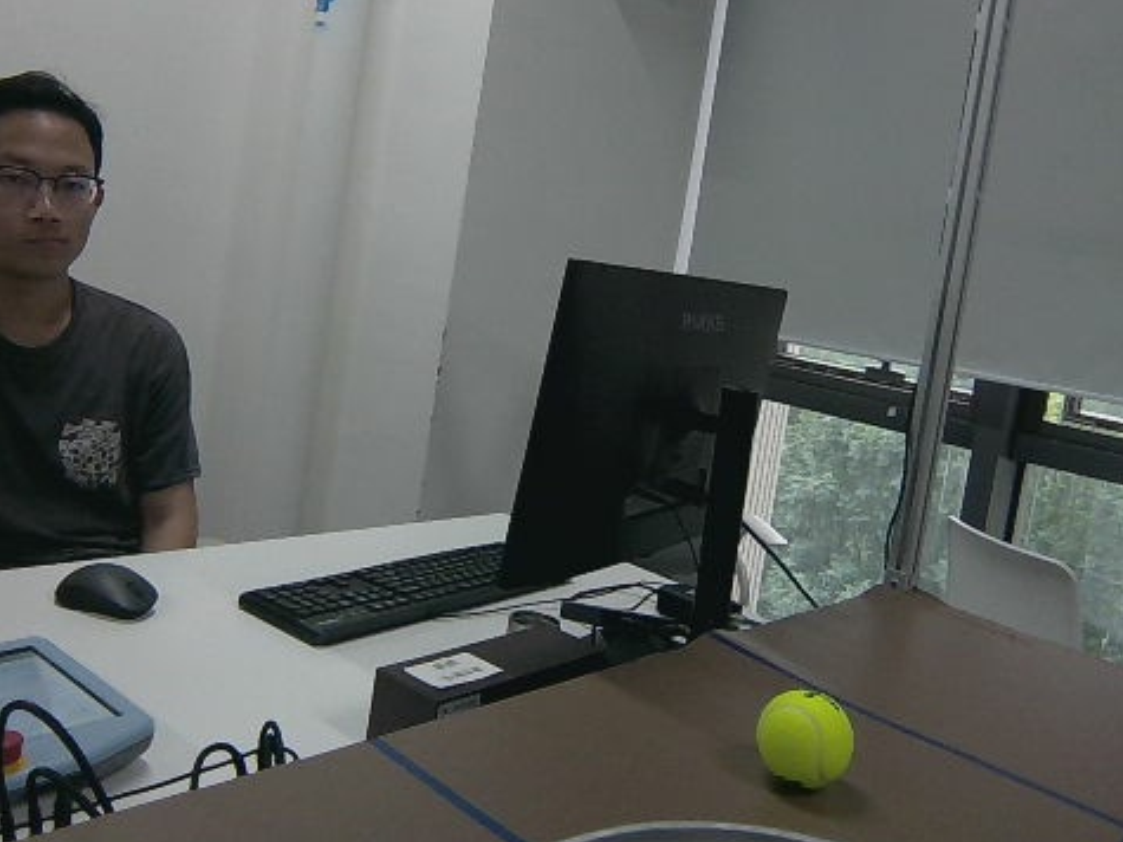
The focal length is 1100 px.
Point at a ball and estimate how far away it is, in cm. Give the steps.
Location: (805, 732)
Endpoints: (806, 689), (806, 788)
Size in pixels = 788 - 689 = 99 px
Physical size ≈ 6.7 cm
Distance = focal length × physical size / size in pixels = 1100 × 6.7 / 99 = 74.4 cm
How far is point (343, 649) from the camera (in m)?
1.15
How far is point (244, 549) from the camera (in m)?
1.42
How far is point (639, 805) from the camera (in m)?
0.73
